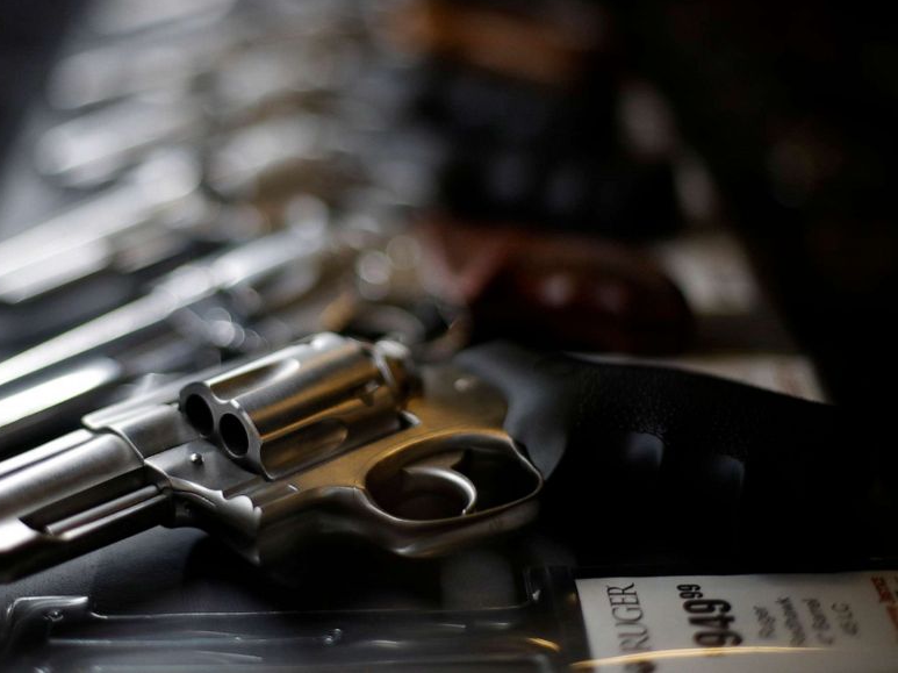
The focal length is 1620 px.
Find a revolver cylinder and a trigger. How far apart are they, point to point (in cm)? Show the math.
Revolver cylinder: at (303, 401), depth ≈ 36.2 cm
Trigger: at (442, 481), depth ≈ 36.6 cm
Offset across the image ≈ 3.6 cm
Depth offset = 36.6 − 36.2 = 0.4 cm
Total distance = √(offset across the image² + depth offset²) = √(3.6² + 0.4²) = 3.6 cm
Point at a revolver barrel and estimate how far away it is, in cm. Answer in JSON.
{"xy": [119, 345], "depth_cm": 42.6}
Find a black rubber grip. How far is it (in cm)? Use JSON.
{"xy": [679, 448], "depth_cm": 35.1}
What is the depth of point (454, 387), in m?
0.380
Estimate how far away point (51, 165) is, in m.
0.550
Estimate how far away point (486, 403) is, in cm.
37.4
